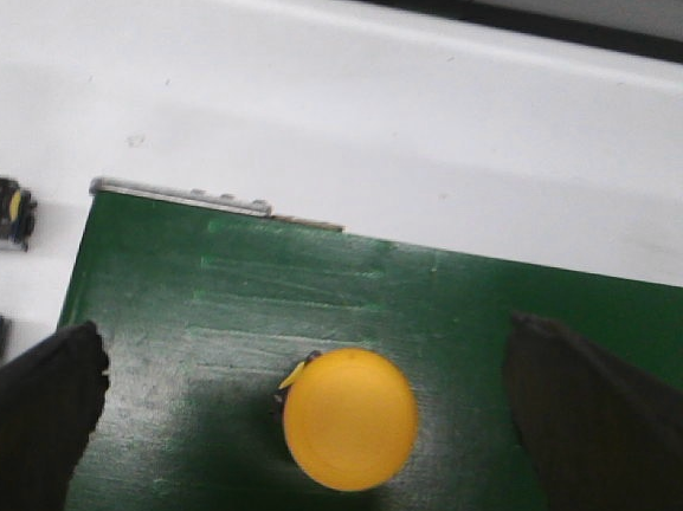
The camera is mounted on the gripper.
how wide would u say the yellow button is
Around 3.8 cm across.
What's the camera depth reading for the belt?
Close to 24.3 cm.
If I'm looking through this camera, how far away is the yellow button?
Around 15.8 cm.
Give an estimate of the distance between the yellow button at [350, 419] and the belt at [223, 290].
Close to 10.0 cm.
